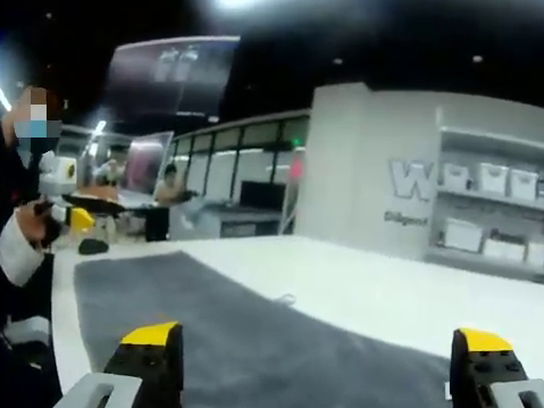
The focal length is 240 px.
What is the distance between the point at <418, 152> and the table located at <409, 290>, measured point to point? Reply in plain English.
Straight line: 2.41 metres.

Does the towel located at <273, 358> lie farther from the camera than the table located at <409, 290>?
nope

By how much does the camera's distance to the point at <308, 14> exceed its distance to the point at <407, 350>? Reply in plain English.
Close to 1.60 metres.

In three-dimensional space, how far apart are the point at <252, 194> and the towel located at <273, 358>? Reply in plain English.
Close to 3.86 metres.

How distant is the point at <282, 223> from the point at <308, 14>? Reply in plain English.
approx 2.51 metres

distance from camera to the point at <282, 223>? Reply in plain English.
The camera is 3.10 metres from the point at <282, 223>.

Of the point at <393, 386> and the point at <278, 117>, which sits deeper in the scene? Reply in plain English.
That's the point at <278, 117>.

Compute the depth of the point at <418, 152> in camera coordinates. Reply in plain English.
That's 2.36 metres.

